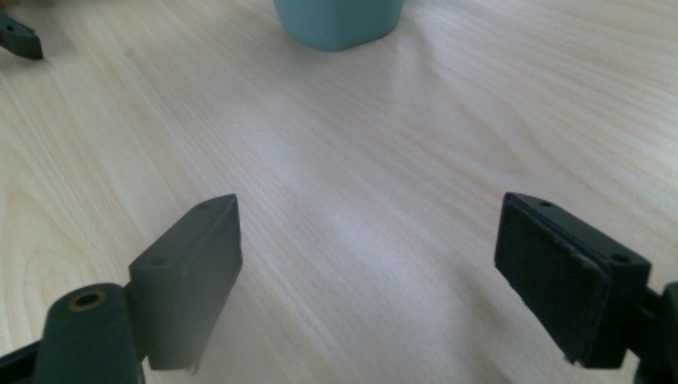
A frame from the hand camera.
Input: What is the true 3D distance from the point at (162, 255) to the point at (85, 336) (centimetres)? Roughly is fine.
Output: About 2 cm.
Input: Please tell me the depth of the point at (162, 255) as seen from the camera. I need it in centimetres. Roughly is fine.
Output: About 7 cm.
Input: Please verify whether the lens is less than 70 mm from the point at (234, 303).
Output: No.
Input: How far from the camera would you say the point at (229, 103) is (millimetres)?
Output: About 177 mm.
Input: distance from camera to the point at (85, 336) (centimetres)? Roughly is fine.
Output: About 5 cm.
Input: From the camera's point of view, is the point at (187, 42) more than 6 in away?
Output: Yes.
